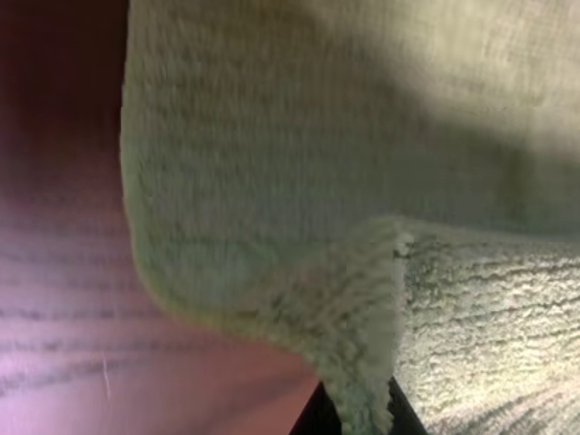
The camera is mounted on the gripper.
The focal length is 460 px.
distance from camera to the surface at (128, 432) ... 15.3 centimeters
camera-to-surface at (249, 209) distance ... 14.4 centimeters
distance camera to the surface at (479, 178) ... 18.7 centimeters
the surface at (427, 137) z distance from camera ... 16.8 centimeters
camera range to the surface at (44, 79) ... 11.3 centimeters
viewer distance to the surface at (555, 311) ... 15.9 centimeters
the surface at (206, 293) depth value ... 14.3 centimeters
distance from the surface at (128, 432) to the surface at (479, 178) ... 16.2 centimeters
